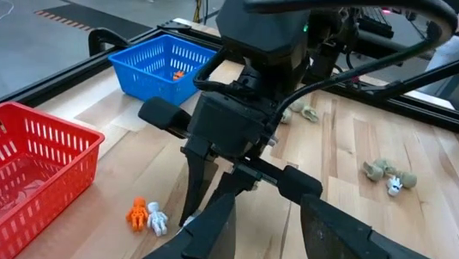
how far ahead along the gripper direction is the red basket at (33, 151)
0.185 metres
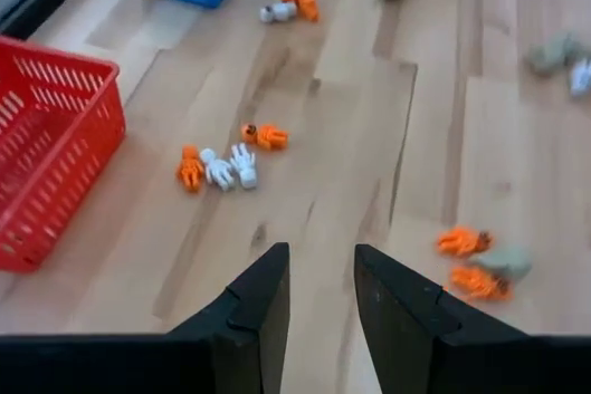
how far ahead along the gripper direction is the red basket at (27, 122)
0.194 metres
